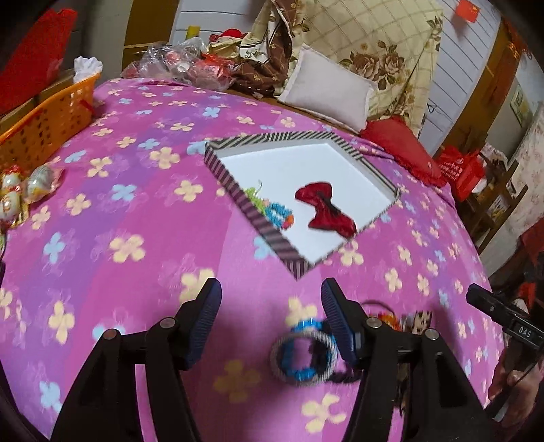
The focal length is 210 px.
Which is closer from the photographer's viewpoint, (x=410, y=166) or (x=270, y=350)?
(x=270, y=350)

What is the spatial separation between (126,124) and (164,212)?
28.2 cm

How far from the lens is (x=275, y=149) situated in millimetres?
377

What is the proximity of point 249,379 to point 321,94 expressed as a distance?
0.93 meters

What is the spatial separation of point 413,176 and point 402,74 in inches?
22.13

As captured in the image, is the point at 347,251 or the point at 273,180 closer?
the point at 347,251

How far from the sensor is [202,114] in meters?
0.41

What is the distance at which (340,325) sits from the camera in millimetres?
77

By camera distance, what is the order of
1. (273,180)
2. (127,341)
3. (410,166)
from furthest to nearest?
1. (410,166)
2. (273,180)
3. (127,341)

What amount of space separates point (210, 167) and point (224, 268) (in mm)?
158

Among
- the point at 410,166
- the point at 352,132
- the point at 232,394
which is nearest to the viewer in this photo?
the point at 232,394

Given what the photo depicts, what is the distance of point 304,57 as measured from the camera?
71.8 cm

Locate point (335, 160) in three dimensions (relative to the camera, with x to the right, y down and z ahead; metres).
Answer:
(0.139, -0.149, 0.432)

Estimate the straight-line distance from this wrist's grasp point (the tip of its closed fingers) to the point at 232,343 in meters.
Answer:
0.08

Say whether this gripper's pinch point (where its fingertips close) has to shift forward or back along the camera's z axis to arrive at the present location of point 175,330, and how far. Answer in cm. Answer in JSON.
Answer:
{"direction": "back", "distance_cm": 6.0}

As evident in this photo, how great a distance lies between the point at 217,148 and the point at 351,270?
261 mm

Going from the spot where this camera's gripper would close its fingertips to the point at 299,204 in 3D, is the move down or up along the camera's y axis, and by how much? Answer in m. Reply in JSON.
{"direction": "up", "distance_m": 0.069}

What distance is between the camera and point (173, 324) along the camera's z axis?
0.239 ft

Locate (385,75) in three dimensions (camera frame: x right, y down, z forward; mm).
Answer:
(563, -759, 712)

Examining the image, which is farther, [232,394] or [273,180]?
[273,180]

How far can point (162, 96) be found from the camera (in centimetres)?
44.2

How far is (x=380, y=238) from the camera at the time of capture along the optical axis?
1.045ft

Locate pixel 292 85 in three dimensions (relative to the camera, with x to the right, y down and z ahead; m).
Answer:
(0.087, -0.601, 0.729)

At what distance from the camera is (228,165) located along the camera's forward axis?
310 mm

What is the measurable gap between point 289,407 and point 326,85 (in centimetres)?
99.8

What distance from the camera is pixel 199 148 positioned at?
0.30 m

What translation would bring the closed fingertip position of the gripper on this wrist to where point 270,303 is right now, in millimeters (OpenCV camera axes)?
(-1, 40, 67)
